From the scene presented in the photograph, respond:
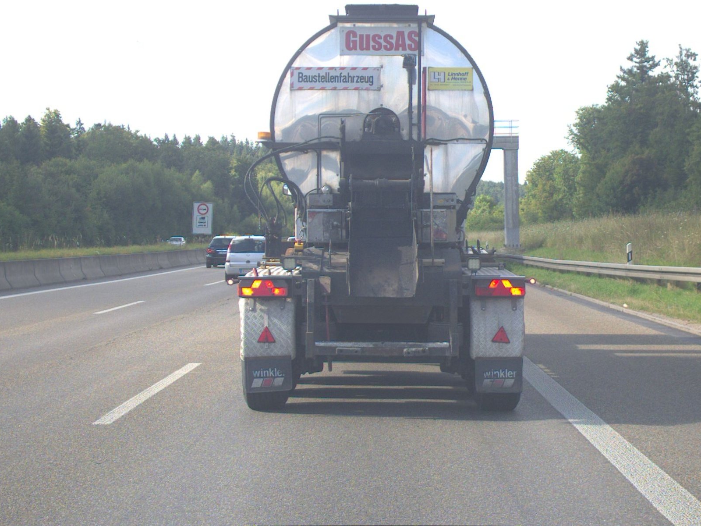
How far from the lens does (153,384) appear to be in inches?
612

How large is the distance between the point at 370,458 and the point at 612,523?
255 centimetres

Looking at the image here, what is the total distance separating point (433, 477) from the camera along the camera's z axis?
31.6 ft

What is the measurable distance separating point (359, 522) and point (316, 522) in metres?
0.23

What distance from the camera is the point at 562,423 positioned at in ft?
40.2

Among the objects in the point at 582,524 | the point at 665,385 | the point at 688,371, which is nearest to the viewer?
the point at 582,524

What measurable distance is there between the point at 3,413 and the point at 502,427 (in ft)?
14.0

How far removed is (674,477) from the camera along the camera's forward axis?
9.66 metres

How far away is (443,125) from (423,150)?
1.23 ft

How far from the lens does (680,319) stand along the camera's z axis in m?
27.6

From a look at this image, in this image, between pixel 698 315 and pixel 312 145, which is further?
pixel 698 315

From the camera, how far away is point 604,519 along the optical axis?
823cm

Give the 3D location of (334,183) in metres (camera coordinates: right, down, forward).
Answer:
(-0.14, -0.70, 13.14)

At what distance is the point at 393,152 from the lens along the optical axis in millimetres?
13022

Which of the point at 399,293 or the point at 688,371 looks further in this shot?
the point at 688,371

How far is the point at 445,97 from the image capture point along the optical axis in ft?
43.0

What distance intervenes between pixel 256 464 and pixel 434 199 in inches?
150

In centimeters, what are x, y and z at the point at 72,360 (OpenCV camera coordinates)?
(-340, 118, 1840)

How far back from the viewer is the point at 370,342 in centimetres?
1432

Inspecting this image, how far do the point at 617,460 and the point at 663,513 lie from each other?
6.41ft

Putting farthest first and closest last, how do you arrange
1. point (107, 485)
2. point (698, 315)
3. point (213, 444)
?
point (698, 315) → point (213, 444) → point (107, 485)

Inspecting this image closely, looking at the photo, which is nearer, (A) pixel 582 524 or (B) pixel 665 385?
(A) pixel 582 524

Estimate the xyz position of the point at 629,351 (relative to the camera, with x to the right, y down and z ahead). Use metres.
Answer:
(3.77, 1.19, 20.25)
